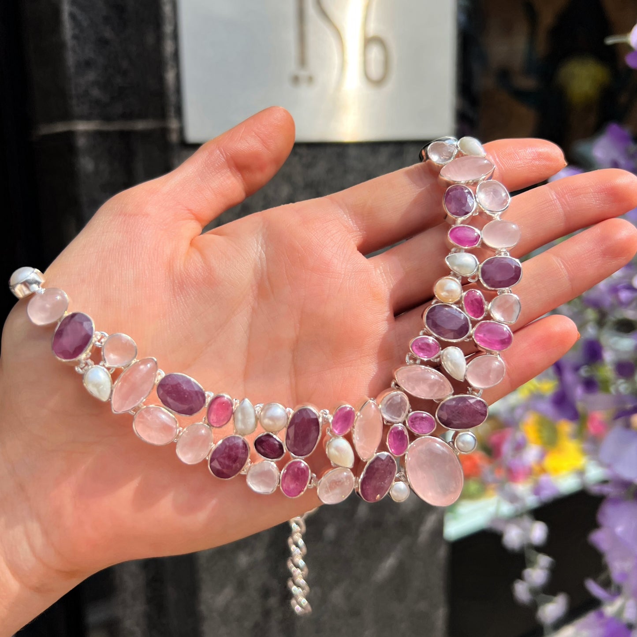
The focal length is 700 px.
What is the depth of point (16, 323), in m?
0.215
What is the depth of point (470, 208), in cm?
21.8
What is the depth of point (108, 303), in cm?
21.5
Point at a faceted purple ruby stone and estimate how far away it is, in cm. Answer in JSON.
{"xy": [303, 432], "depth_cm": 21.2}
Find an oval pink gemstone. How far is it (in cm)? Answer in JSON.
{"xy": [433, 471], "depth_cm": 21.7}
